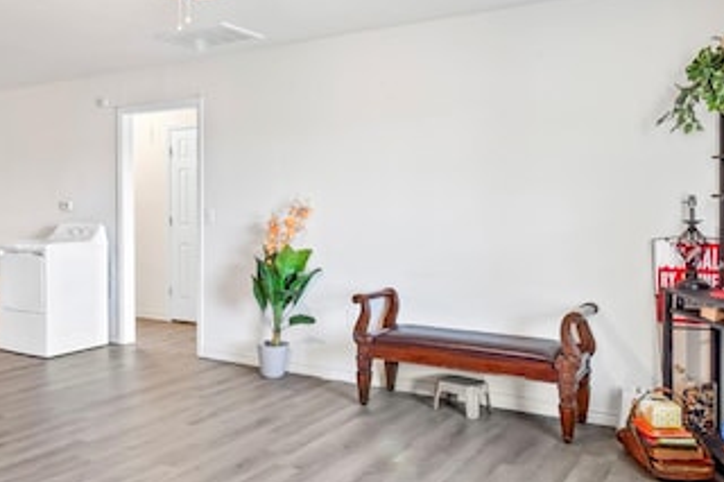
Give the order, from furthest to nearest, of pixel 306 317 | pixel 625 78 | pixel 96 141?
pixel 96 141
pixel 306 317
pixel 625 78

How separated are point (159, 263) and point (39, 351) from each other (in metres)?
2.10

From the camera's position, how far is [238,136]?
542 cm

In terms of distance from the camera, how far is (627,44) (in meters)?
4.14

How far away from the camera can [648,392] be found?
390 cm

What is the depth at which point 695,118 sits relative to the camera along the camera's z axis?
3828 mm

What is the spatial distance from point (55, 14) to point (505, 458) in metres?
3.66

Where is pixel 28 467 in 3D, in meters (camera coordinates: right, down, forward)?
(-1.59, 1.08, 3.19)

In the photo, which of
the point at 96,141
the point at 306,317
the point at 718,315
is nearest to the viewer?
the point at 718,315

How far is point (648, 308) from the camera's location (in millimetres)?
4135

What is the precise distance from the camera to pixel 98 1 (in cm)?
394

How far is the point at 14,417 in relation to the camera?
392cm

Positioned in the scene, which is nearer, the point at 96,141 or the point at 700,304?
the point at 700,304

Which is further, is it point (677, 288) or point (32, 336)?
point (32, 336)

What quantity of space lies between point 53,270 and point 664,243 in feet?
14.4

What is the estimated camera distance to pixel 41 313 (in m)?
5.48

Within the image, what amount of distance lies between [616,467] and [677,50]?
2.21 m

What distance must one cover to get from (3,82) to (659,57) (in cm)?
557

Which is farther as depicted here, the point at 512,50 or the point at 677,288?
the point at 512,50

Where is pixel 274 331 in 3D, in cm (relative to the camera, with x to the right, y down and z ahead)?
(-64, 65, 503)

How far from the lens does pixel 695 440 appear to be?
349 cm

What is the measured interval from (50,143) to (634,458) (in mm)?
5571

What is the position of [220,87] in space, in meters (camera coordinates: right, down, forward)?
(-1.14, -1.23, 5.49)
